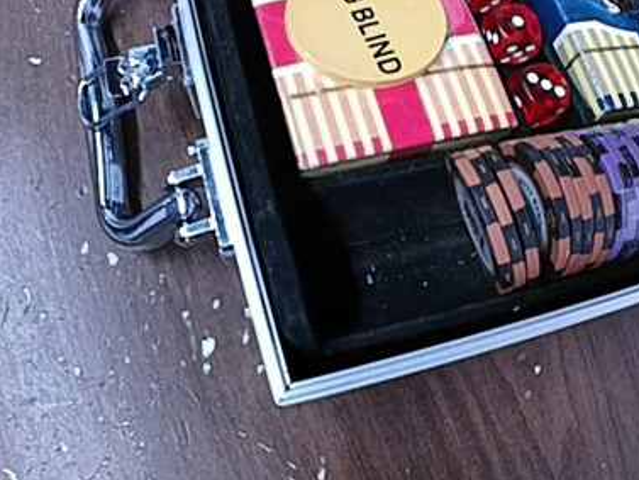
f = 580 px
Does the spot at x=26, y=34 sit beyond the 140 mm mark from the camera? Yes.
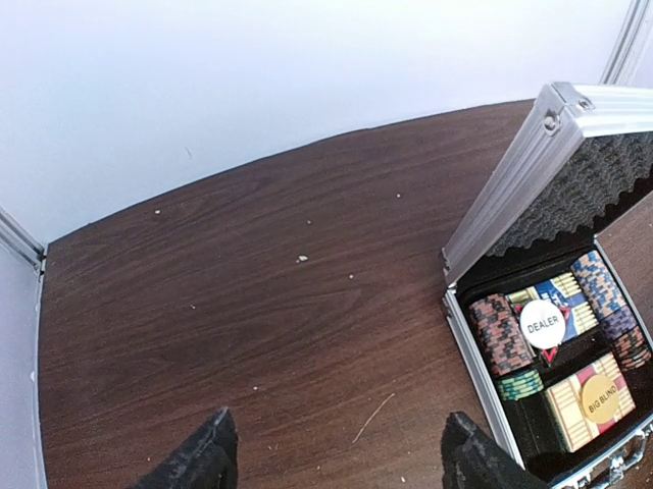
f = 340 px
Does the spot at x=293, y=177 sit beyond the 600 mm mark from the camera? No.
